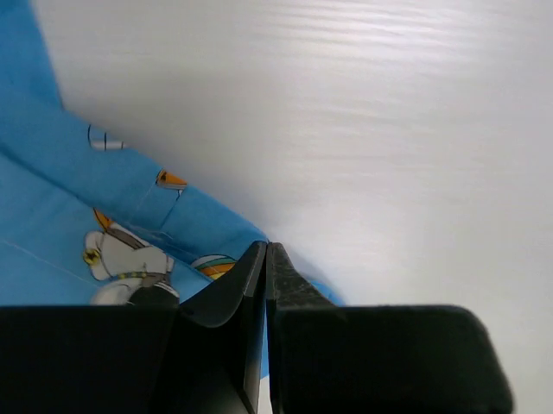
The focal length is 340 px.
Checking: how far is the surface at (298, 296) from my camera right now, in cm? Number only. 8.6
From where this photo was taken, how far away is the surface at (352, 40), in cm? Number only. 13.6
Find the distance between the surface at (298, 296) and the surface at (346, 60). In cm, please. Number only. 10.1
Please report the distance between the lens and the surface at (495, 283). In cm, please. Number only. 18.3
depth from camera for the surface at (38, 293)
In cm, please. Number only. 15.6
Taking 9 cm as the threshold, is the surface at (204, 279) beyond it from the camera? yes
